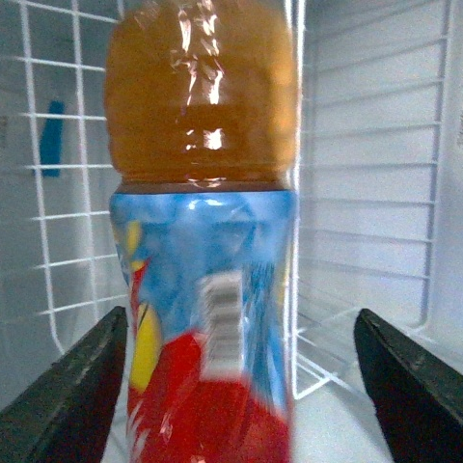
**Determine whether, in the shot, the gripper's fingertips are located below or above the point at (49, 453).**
above

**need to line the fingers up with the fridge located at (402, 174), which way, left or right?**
right

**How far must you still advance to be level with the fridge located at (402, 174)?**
25.5 cm

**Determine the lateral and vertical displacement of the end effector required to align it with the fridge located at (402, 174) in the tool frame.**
right by 17.0 cm, down by 5.6 cm

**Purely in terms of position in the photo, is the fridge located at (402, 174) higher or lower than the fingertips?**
higher

